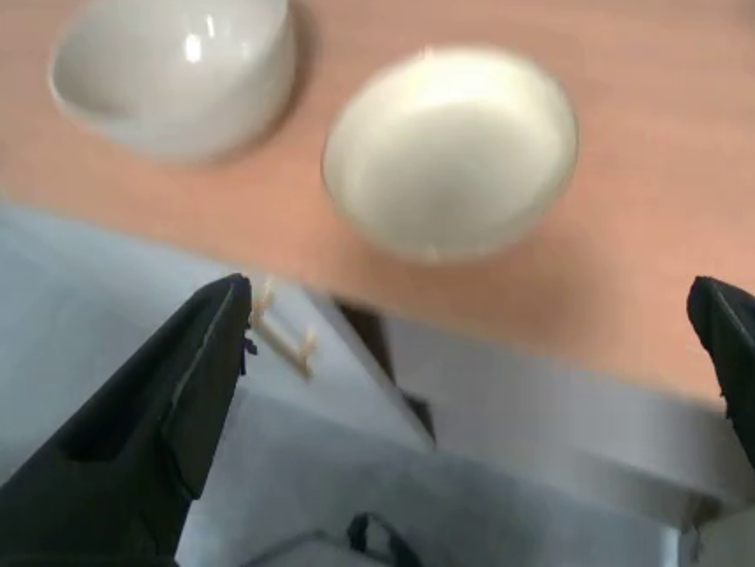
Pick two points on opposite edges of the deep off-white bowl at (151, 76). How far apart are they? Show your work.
Real size ≈ 14.2 cm
Edges: (51, 76), (293, 76)
Size in the image = 293 - 51 = 242 px
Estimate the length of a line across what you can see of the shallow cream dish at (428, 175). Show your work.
Real size ≈ 14.2 cm
Edges: (366, 238), (538, 66)
Size in the image = √((538 - 366)² + (238 - 66)²) = 243 px
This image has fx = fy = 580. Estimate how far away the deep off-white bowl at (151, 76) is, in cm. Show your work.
Distance from the camera = focal length × real size / size in the image = 580 × 14.2 / 242 = 34.0 cm
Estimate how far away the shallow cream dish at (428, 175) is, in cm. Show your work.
Distance from the camera = focal length × real size / size in the image = 580 × 14.2 / 243 = 33.9 cm
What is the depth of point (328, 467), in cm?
103.5
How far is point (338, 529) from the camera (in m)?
0.99
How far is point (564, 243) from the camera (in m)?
0.30
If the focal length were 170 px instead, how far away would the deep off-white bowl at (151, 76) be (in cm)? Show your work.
Distance from the camera = focal length × real size / size in the image = 170 × 14.2 / 242 = 10.0 cm
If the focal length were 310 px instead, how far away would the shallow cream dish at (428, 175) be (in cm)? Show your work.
Distance from the camera = focal length × real size / size in the image = 310 × 14.2 / 243 = 18.1 cm
